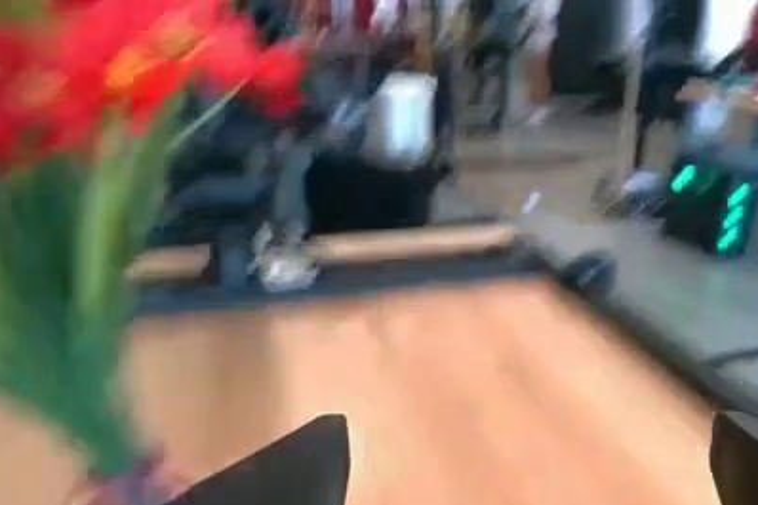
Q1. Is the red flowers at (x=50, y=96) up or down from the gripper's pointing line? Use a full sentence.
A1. In the gripper's own frame, the vertical direction toward the red flowers at (x=50, y=96) is up.

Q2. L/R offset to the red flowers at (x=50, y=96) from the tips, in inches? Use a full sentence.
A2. The lateral offset of the red flowers at (x=50, y=96) from the gripper fingertips is 4.6 in left.

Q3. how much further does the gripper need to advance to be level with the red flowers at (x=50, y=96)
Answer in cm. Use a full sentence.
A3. The approach depth from the fingertips to the red flowers at (x=50, y=96) is about 7.2 cm.

